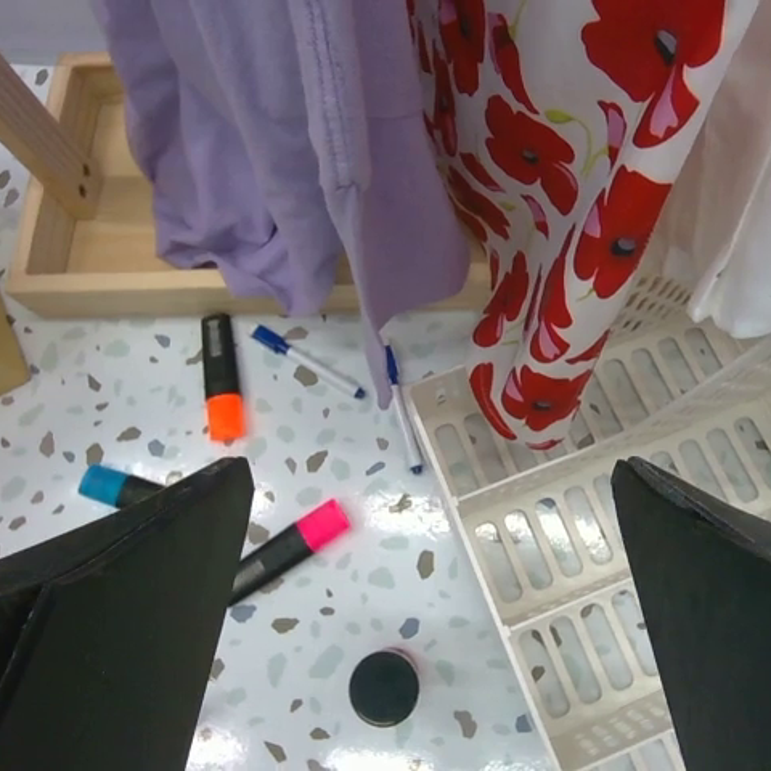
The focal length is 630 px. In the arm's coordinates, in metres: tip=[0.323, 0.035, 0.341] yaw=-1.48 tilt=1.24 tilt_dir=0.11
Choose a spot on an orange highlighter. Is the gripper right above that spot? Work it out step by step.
Orange highlighter: pixel (224, 402)
Going straight down, the gripper lands at: (458, 582)
Gap right in the picture: about -0.180 m
Gap up in the picture: about 0.134 m
Picture right, in the arm's axes = (cos(yaw), sin(yaw)) = (cos(-1.48), sin(-1.48)) = (0.091, -0.996)
Picture up, in the arm's axes = (-sin(yaw), cos(yaw)) = (0.996, 0.091)
Move = gap right * picture right + gap up * picture up = -0.180 * (0.091, -0.996) + 0.134 * (0.996, 0.091) = (0.117, 0.191) m
Goal = tip + move = (0.323, 0.035) + (0.117, 0.191) = (0.440, 0.226) m
Distance to move = sqrt(0.117^2 + 0.191^2) = 0.224 m
Lined up (within 0.02 m)? 0.224 >= 0.02, so no
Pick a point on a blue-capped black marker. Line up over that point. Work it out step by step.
Blue-capped black marker: pixel (264, 333)
Going straight down, the gripper lands at: (458, 582)
Gap right in the picture: about -0.154 m
Gap up in the picture: about 0.193 m
Picture right, in the arm's axes = (cos(yaw), sin(yaw)) = (cos(-1.48), sin(-1.48)) = (0.091, -0.996)
Picture up, in the arm's axes = (-sin(yaw), cos(yaw)) = (0.996, 0.091)
Move = gap right * picture right + gap up * picture up = -0.154 * (0.091, -0.996) + 0.193 * (0.996, 0.091) = (0.178, 0.171) m
Goal = tip + move = (0.323, 0.035) + (0.178, 0.171) = (0.501, 0.206) m
Distance to move = sqrt(0.178^2 + 0.171^2) = 0.247 m
Lined up before moving (within 0.02 m)? 0.247 >= 0.02, so no
